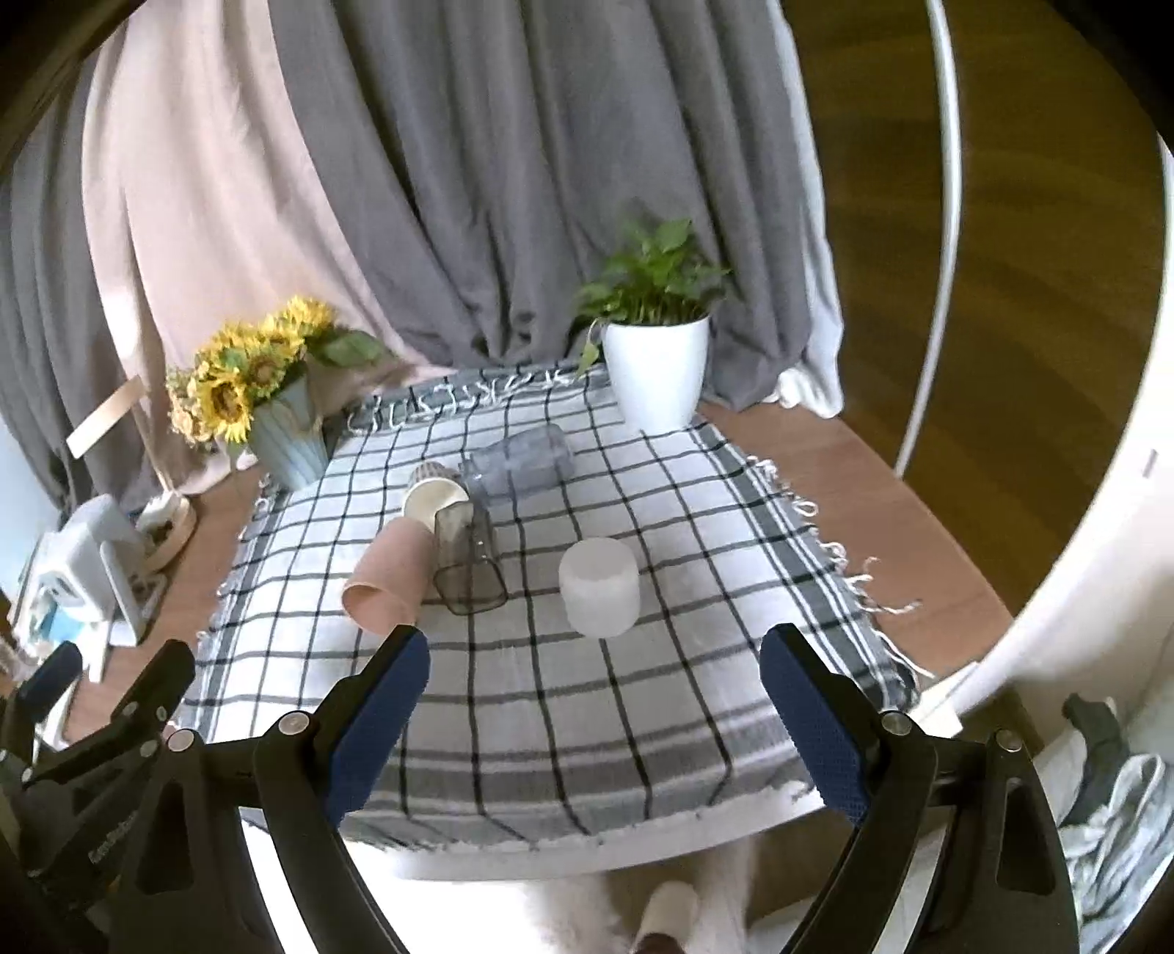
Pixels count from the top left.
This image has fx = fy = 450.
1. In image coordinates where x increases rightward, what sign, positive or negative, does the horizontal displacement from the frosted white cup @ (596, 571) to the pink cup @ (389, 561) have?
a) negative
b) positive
a
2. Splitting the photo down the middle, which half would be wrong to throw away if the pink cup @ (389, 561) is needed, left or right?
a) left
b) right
a
